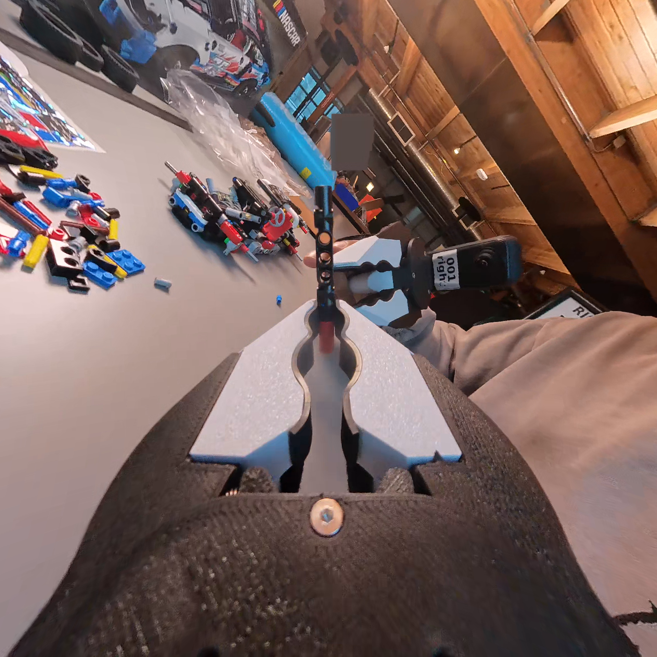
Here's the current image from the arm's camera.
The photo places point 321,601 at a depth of 4 cm.
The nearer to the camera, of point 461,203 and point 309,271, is point 309,271.
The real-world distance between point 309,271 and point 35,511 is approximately 43 cm.
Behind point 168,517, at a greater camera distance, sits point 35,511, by 3 cm.
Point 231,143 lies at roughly 43 cm from the camera.
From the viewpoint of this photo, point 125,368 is 13 cm away.
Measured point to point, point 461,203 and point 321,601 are 440 cm apart.
